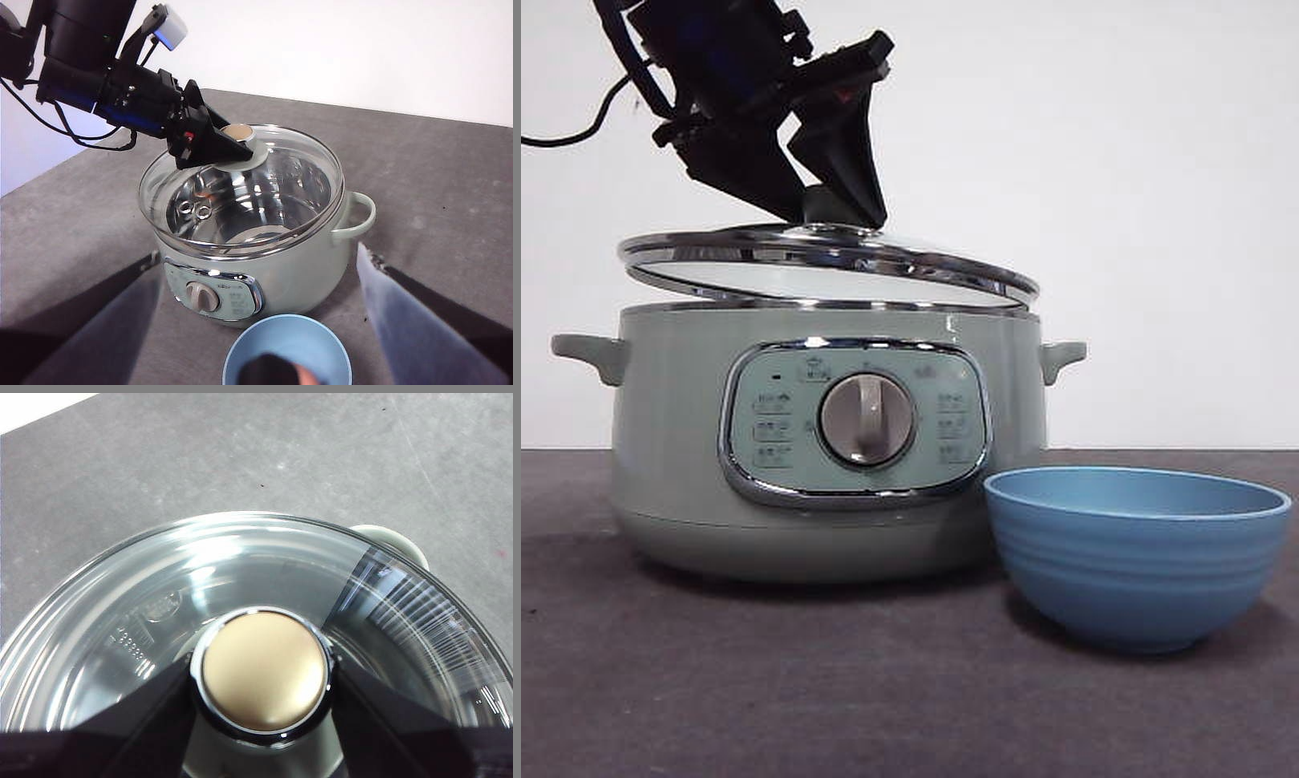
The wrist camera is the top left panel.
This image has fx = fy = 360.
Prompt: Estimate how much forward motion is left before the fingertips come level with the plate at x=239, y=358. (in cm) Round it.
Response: Estimated 17 cm.

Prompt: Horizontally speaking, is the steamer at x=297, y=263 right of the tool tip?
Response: Yes.

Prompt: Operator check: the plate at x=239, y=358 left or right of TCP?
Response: Easy: left.

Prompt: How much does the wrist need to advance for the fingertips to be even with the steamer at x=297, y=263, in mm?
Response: Roughly 201 mm.

